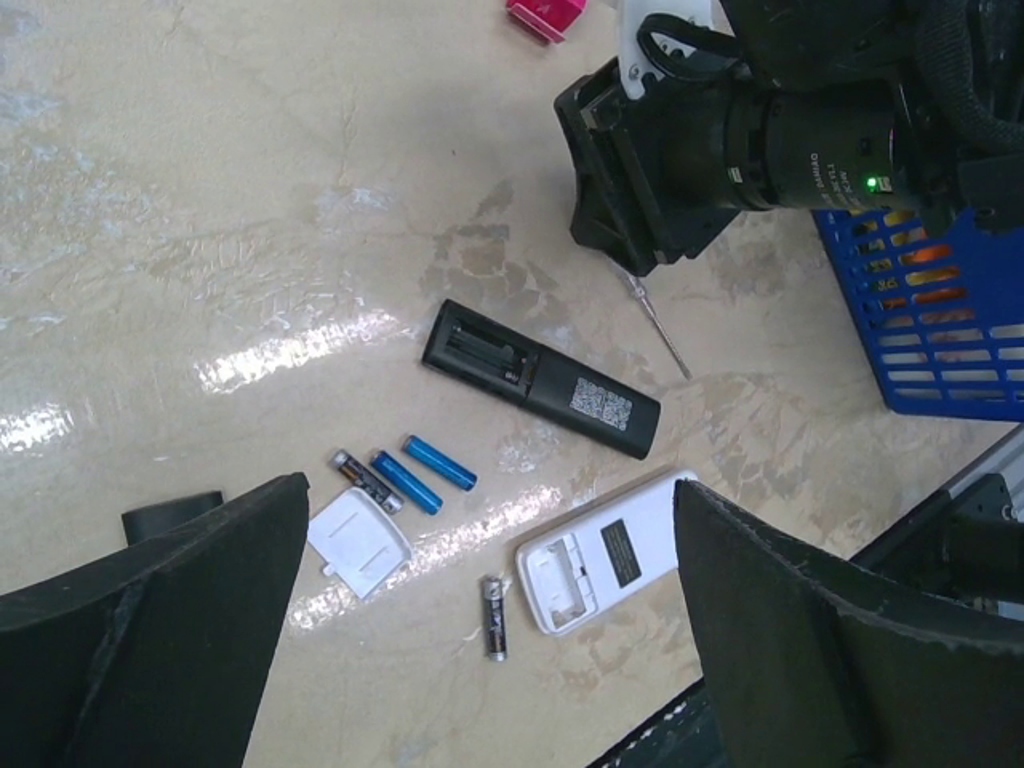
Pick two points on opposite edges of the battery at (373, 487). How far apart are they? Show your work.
Real size ~ 4.3 cm
Endpoints: (335, 454), (399, 510)
Apparent size = sqrt((399 - 335)**2 + (510 - 454)**2) = 85 px
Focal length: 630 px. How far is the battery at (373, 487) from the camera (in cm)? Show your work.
Distance from the camera = focal length * real size / apparent size = 630 * 4.3 / 85 = 31.9 cm
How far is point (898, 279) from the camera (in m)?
0.453
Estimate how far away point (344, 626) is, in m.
0.306
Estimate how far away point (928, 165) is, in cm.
20.5
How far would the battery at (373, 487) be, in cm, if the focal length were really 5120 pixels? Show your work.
Distance from the camera = focal length * real size / apparent size = 5120 * 4.3 / 85 = 259.0 cm
